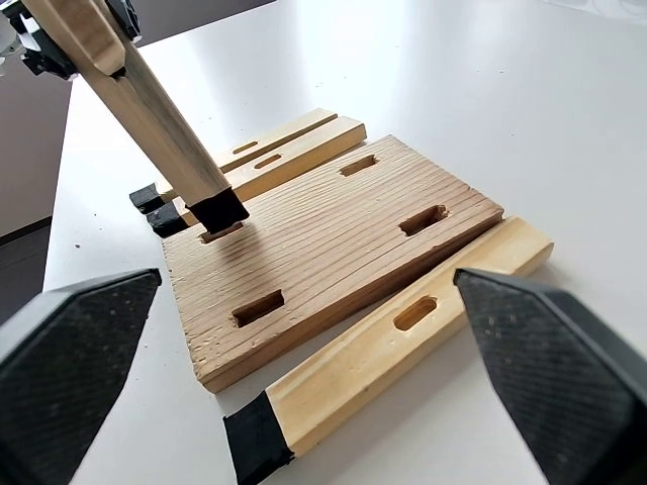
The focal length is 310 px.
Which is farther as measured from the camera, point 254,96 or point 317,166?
point 254,96

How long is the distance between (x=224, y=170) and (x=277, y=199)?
88 mm

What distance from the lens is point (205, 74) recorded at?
519 millimetres

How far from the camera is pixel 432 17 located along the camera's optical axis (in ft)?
1.636

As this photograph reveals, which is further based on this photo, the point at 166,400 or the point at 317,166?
the point at 317,166

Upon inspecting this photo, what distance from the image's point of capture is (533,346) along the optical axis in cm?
6.2

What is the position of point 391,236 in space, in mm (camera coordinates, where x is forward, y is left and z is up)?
(214, -51, 16)

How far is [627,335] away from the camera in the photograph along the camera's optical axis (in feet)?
0.564

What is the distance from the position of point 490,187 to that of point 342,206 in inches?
5.10

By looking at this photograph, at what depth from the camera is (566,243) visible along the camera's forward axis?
215 mm

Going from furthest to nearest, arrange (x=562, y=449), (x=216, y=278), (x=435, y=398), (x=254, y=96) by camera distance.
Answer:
(x=254, y=96) > (x=216, y=278) > (x=435, y=398) > (x=562, y=449)

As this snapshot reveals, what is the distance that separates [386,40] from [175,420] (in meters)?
0.557

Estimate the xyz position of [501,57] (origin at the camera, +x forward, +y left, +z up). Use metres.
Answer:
(0.386, -0.230, 0.256)

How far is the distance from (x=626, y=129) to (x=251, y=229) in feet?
1.124

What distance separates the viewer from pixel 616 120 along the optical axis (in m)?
0.279

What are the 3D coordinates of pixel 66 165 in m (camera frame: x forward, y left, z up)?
(0.415, 0.342, 0.129)

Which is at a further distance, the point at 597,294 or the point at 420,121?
the point at 420,121

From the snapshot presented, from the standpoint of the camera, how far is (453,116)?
32.9cm

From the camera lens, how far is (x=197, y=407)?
0.631ft

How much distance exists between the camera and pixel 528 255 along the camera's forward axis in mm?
192

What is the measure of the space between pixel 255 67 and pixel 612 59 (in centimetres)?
47.5

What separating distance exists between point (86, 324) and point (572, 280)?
0.827ft

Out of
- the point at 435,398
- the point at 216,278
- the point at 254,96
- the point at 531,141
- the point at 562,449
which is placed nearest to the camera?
the point at 562,449
